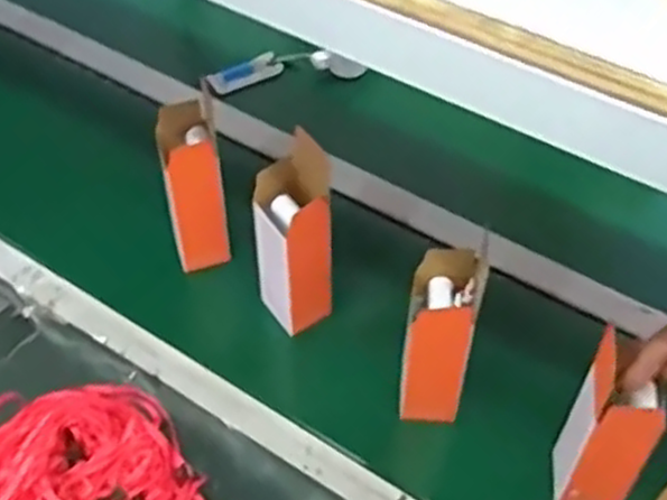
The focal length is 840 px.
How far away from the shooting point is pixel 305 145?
33.39 inches

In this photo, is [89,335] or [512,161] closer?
[89,335]

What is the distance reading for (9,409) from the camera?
0.88 m

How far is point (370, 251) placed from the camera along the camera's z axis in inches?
38.48

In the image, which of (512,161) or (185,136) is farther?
(512,161)

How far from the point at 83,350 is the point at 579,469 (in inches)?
21.09

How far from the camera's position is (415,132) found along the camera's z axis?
1.27 m

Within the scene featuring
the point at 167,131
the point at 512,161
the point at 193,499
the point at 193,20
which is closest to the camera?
the point at 193,499

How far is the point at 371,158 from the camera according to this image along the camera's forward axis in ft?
4.23

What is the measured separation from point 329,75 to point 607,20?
828 mm

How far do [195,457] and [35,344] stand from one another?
0.799 ft

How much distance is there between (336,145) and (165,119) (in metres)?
0.43

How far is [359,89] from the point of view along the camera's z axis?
124.8 cm

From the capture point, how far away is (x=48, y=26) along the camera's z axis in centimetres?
139.3

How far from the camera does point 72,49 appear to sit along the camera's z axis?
4.656 ft

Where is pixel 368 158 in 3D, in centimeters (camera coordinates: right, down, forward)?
(5.3, -13.9, 128.9)

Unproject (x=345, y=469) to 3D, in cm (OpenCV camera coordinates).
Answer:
(1.2, 22.1, 85.0)

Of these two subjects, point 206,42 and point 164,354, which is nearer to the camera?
point 164,354

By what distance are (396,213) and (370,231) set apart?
0.11 m

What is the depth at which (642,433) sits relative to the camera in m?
0.75

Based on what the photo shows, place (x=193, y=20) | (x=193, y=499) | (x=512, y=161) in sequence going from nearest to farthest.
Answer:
(x=193, y=499) < (x=512, y=161) < (x=193, y=20)

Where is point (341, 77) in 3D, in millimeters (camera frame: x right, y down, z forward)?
(11, -252, 1236)

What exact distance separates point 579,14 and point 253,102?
851 millimetres
